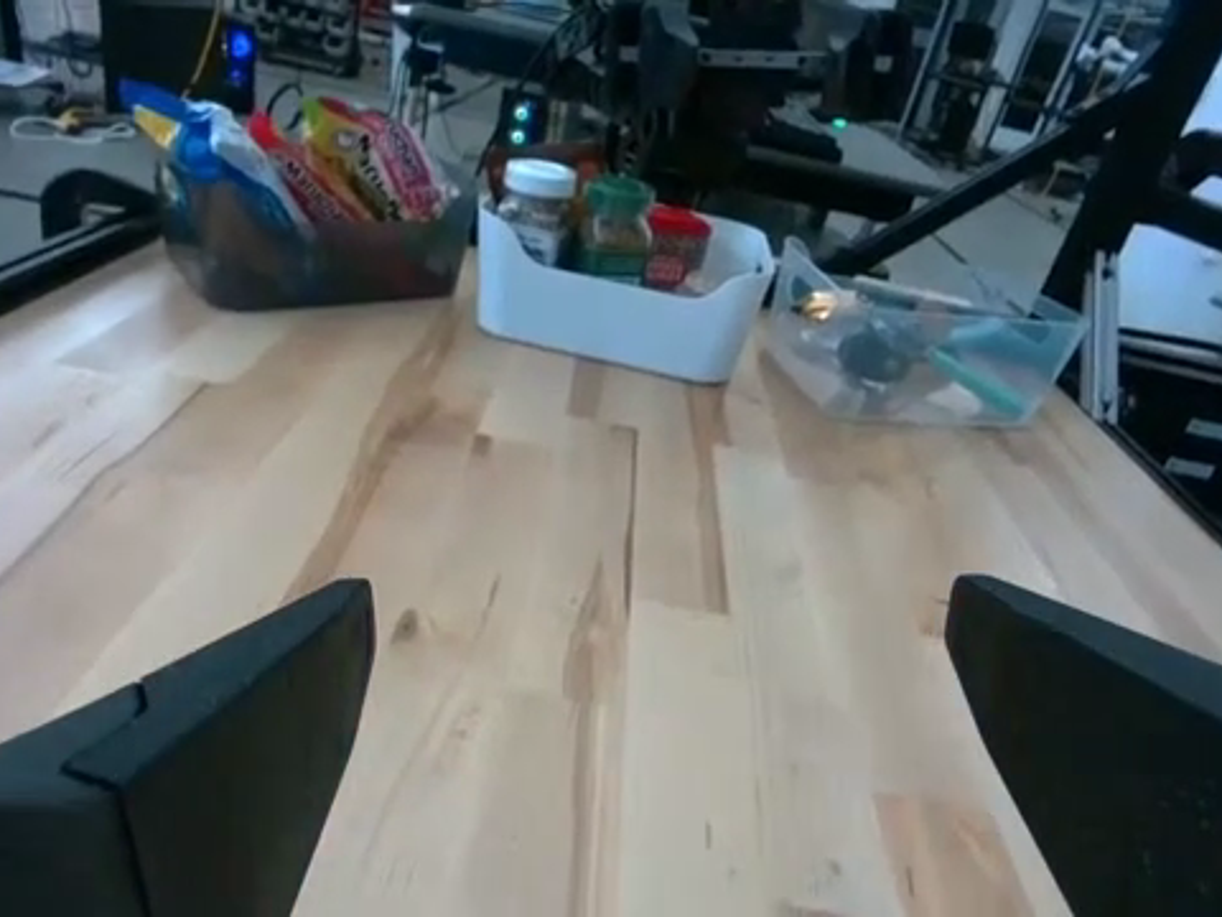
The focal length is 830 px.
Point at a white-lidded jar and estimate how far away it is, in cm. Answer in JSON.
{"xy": [540, 182], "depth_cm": 50.7}
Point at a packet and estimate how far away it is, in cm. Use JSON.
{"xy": [365, 141], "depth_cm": 53.7}
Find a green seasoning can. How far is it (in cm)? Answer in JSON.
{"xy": [614, 240], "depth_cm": 52.4}
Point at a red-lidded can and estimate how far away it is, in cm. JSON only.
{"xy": [681, 233], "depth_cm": 57.7}
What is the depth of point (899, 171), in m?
1.172
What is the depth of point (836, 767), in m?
0.289
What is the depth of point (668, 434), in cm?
48.3
